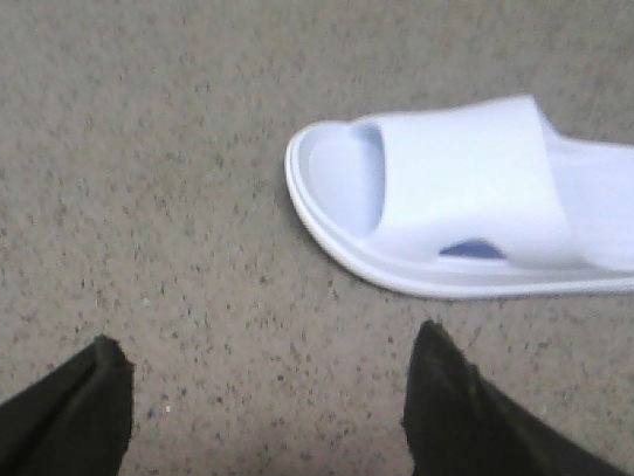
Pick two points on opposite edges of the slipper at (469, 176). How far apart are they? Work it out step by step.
Physical size ≈ 9.4 cm
Edge pixels: (467, 106), (475, 297)
Size in pixels = √((475 - 467)² + (297 - 106)²) = 191 px
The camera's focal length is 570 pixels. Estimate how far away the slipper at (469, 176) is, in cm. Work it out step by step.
Distance = focal length · physical size / size in pixels = 570 · 9.4 / 191 = 28.1 cm
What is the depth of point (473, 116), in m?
0.280
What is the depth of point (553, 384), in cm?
26.5
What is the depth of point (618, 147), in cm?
31.2
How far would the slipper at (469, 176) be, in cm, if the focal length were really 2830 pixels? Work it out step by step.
Distance = focal length · physical size / size in pixels = 2830 · 9.4 / 191 = 139.3 cm
